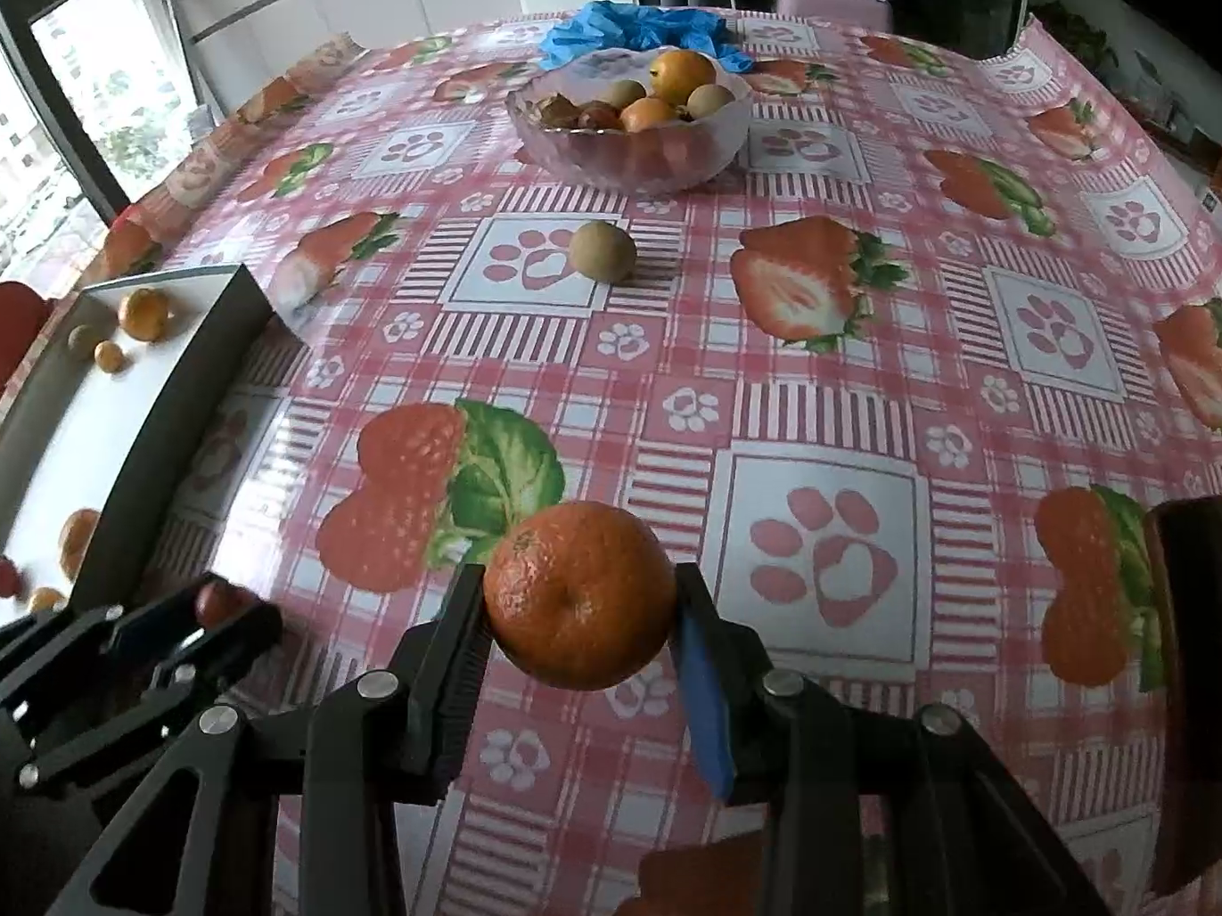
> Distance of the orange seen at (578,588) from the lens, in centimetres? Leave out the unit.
9.6
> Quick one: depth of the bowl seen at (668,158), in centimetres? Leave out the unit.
22.6
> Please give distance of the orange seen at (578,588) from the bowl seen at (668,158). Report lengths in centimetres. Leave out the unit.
20.9
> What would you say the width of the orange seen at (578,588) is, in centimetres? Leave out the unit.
3.6
